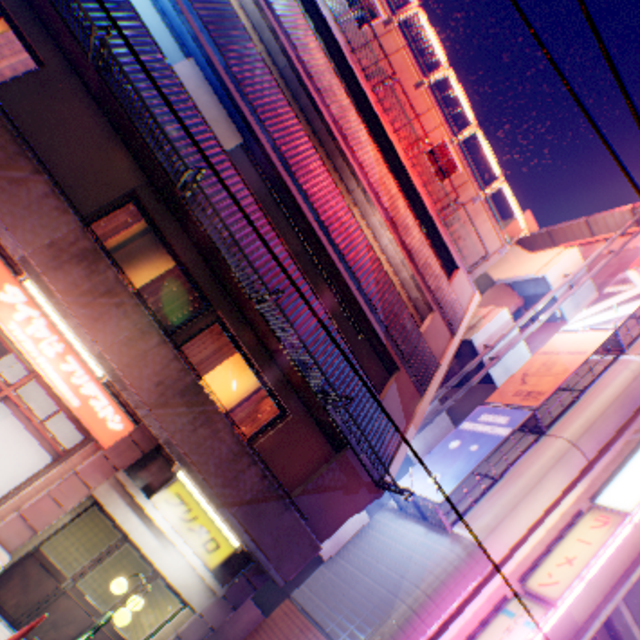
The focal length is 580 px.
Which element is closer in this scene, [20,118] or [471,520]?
[20,118]

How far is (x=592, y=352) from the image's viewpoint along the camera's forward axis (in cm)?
1880

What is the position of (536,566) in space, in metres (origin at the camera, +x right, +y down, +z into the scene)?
(6.12, 6.98, 15.14)

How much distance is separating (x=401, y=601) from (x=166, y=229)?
1096cm

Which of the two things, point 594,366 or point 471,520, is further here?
point 594,366

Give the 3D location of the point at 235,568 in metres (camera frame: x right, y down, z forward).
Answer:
(-1.86, 5.58, 12.47)

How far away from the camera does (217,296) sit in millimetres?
13062

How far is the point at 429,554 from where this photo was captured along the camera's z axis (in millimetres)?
15603

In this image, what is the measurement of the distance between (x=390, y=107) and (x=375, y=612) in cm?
1725

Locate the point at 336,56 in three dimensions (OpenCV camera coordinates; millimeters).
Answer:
(676, -8864, 20985)

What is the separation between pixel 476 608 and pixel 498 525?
2.33 m

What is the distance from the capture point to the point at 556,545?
50.7 ft

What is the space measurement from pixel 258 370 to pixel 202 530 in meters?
3.74

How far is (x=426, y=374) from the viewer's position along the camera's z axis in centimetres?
1647

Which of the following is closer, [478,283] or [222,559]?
[222,559]

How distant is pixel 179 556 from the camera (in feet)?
38.9

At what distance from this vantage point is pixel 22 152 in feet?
34.8

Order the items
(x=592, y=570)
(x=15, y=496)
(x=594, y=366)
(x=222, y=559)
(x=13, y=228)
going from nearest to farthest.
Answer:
(x=13, y=228) → (x=15, y=496) → (x=222, y=559) → (x=592, y=570) → (x=594, y=366)

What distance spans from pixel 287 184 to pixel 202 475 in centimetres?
732

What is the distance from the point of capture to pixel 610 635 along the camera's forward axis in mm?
18247

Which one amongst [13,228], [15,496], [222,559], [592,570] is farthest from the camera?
[592,570]

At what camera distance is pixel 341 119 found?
18.1 m

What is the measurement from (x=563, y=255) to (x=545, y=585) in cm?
1415
